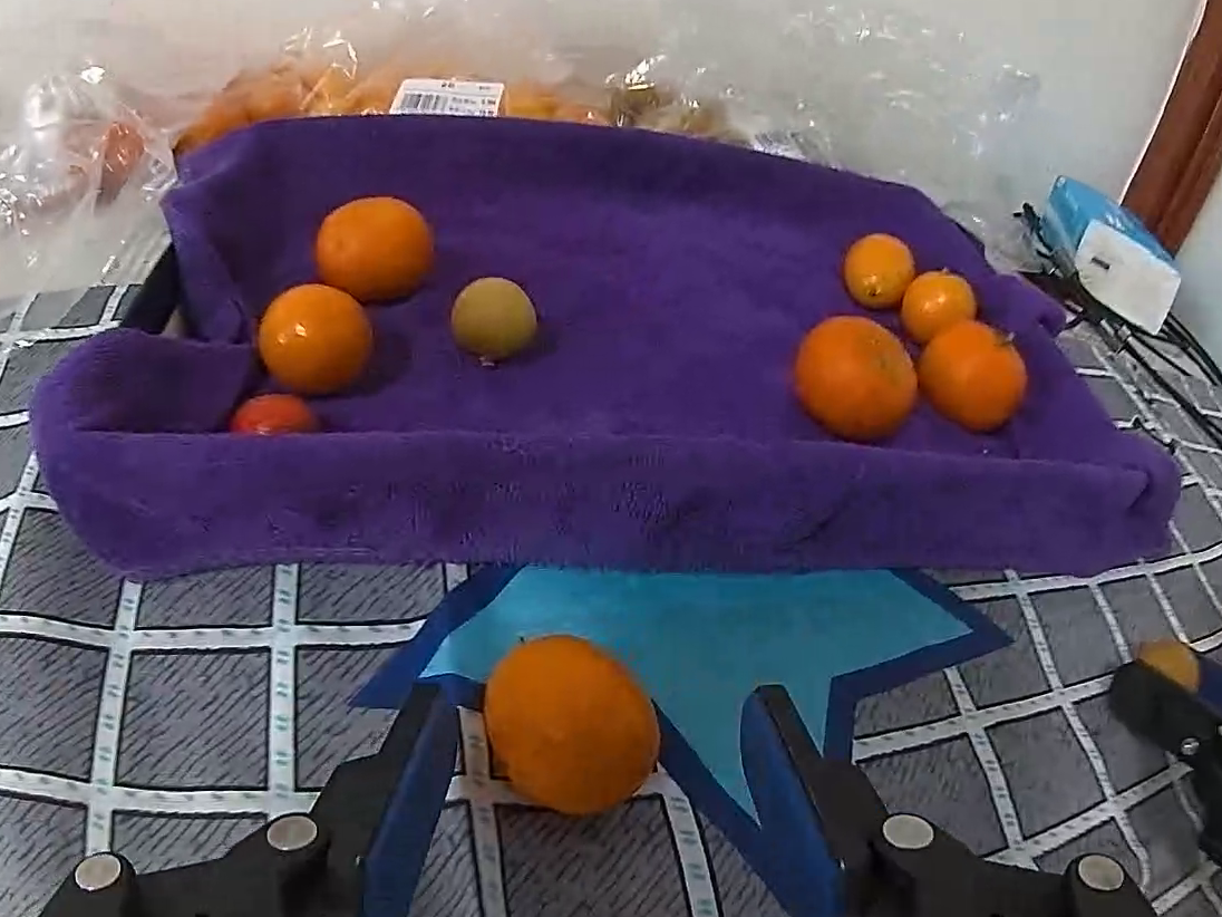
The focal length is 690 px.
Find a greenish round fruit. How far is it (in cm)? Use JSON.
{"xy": [494, 320], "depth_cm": 19.1}
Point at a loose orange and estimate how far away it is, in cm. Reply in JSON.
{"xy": [569, 721], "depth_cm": 11.8}
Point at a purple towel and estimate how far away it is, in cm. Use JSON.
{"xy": [610, 490], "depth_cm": 14.6}
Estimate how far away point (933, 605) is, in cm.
17.9
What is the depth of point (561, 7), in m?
0.306
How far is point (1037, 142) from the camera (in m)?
0.433
